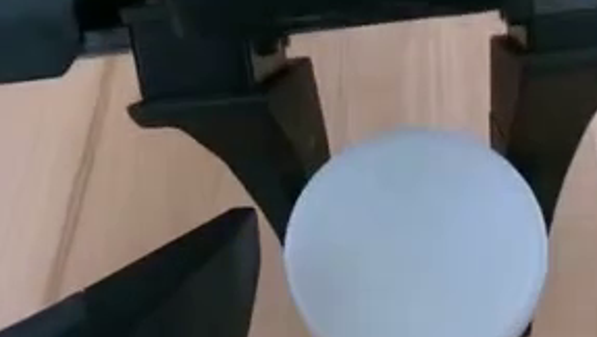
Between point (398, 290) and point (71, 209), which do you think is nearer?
point (398, 290)

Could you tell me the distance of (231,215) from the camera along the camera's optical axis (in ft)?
0.342

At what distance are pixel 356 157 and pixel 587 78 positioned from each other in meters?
0.048

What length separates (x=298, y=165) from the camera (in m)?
0.150

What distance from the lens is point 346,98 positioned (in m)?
0.262

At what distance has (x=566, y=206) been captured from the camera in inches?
9.02

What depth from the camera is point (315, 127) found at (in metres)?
0.169

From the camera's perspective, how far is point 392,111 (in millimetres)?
256

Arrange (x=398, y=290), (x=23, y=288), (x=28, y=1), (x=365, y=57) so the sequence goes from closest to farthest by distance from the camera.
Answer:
1. (x=398, y=290)
2. (x=28, y=1)
3. (x=23, y=288)
4. (x=365, y=57)

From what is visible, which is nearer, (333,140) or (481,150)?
(481,150)

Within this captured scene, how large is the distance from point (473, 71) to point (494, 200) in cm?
15.7

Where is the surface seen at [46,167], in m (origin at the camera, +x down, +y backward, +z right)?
(-0.001, -0.261, -0.090)

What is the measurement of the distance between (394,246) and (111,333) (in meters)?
0.056

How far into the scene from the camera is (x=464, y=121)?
0.251m

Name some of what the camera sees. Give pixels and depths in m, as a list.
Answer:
- medicine bottle [417,256]: 0.112 m

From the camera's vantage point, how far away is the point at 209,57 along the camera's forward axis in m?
0.138

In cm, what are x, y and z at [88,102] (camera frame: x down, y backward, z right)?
(-2.6, -27.3, -8.0)

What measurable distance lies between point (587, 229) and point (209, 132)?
0.481 feet
